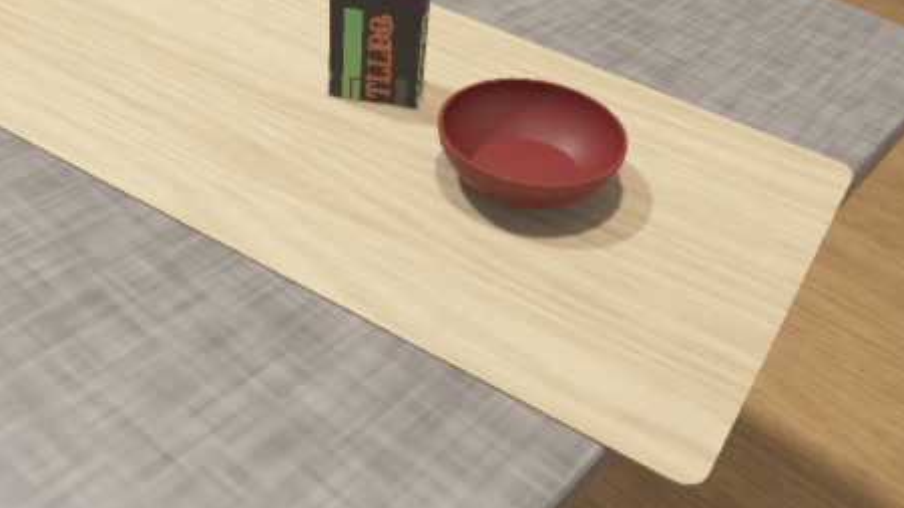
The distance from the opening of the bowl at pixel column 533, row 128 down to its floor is 2.9 cm.
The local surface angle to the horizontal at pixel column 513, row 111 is 52 deg.
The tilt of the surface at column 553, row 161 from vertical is 90 deg.
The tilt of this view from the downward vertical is 49 deg.
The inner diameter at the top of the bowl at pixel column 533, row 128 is 10.0 cm.
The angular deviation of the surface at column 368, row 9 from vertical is 0 deg.
